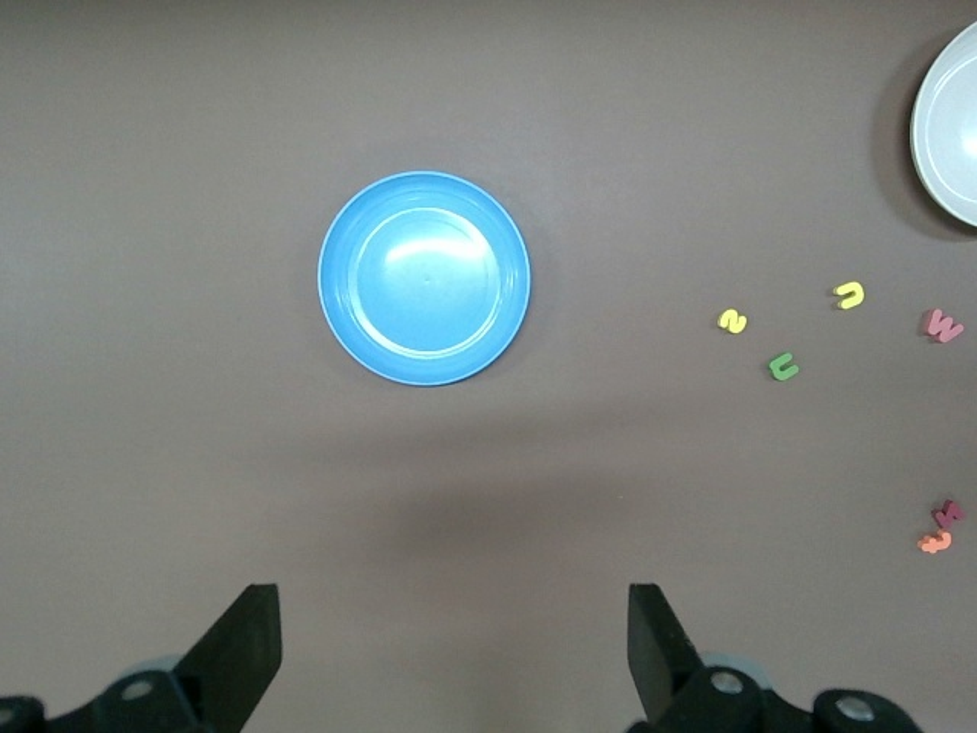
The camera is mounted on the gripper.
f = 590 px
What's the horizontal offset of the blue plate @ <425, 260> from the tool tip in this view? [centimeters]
5.6 left

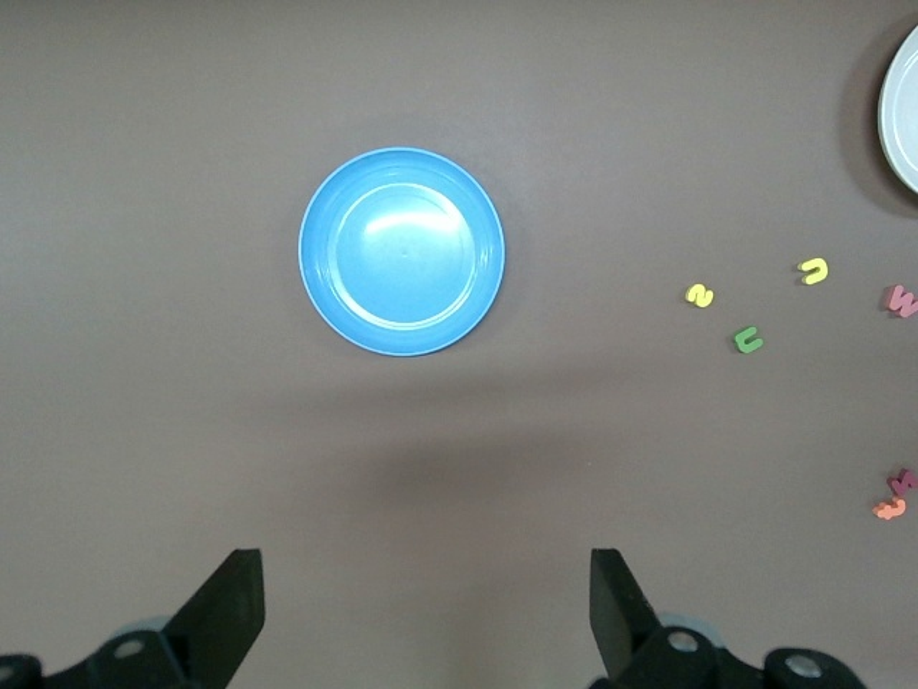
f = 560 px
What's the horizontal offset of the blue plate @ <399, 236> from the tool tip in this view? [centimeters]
5.4 left

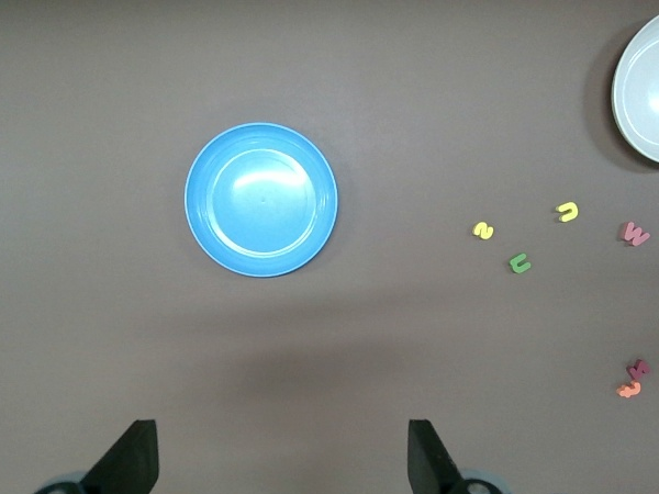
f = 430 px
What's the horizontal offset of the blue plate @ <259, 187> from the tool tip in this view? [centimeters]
5.8 left

